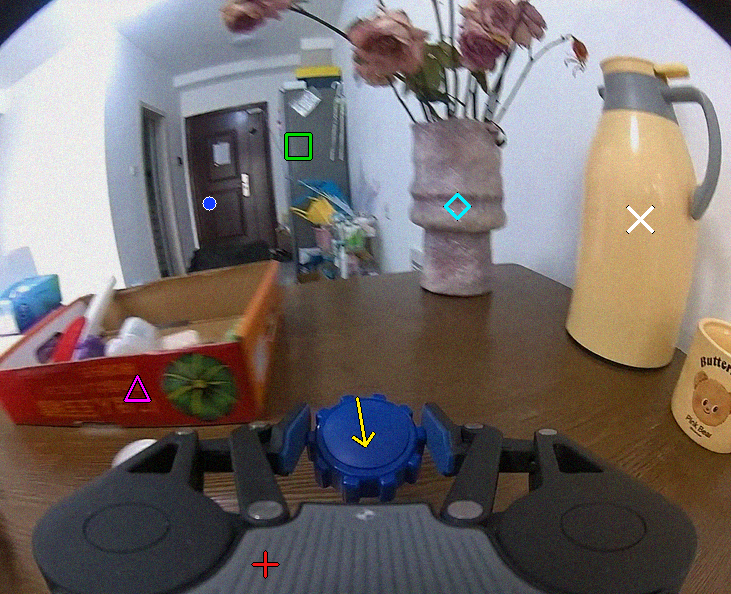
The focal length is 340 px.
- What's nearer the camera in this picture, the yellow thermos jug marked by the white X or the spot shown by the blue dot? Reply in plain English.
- Closer: the yellow thermos jug marked by the white X
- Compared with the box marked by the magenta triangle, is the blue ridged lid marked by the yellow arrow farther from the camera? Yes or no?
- no
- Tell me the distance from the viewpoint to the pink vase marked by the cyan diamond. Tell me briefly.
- 39 centimetres.
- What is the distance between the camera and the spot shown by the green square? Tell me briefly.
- Depth: 255 centimetres.
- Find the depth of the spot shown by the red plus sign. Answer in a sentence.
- Its depth is about 4 centimetres.
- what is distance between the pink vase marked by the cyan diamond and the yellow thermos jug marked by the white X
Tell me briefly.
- Estimated: 23 centimetres.
